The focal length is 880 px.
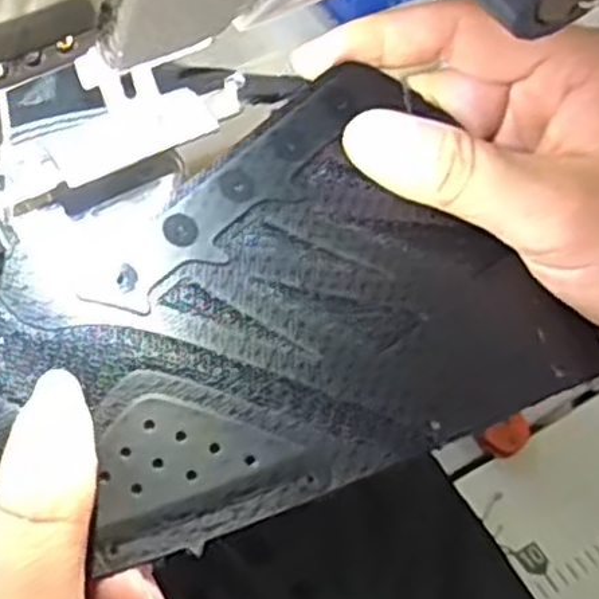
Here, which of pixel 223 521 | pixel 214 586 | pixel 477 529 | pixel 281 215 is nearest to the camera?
pixel 223 521

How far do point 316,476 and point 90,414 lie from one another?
5.0cm

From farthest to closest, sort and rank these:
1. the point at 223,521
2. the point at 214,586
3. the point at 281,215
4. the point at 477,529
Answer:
the point at 477,529 > the point at 214,586 > the point at 281,215 > the point at 223,521

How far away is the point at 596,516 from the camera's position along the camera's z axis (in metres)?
0.38

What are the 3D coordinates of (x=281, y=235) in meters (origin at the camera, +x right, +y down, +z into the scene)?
(-0.005, -0.016, 0.217)

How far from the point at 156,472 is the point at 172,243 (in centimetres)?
5.3

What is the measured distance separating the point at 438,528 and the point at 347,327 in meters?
0.13

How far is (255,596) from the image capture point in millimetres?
295

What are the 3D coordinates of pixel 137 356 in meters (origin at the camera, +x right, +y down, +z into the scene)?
(-0.036, 0.013, 0.194)

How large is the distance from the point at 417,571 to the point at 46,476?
17.2 centimetres

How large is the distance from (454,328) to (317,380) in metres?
0.04

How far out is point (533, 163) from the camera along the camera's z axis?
225 mm

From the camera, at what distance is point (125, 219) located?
0.678 feet

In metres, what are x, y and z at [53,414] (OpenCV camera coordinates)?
(-0.052, 0.024, 0.182)

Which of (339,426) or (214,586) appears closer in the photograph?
(339,426)

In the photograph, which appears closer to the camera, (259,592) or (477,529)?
(259,592)

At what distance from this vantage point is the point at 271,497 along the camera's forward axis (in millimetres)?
189

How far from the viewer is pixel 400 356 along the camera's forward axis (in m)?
0.21

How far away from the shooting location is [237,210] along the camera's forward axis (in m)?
0.21

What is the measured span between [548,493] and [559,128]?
0.663ft

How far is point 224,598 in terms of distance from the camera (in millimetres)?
292

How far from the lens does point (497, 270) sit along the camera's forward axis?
0.760ft
